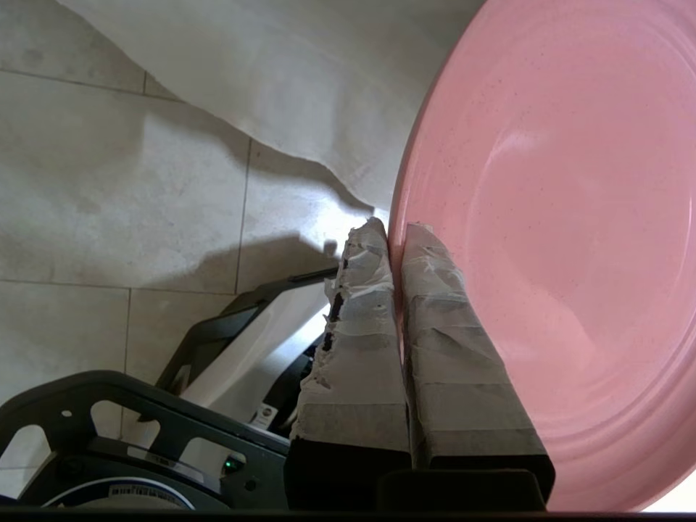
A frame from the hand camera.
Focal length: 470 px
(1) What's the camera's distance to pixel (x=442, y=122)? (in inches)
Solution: 5.6 in
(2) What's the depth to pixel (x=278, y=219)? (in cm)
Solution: 89.1 cm
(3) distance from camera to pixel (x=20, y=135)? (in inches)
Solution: 29.7 in
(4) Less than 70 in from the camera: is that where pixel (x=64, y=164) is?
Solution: yes
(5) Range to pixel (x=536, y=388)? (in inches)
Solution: 7.2 in
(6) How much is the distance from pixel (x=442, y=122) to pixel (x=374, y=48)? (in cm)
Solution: 35.2 cm
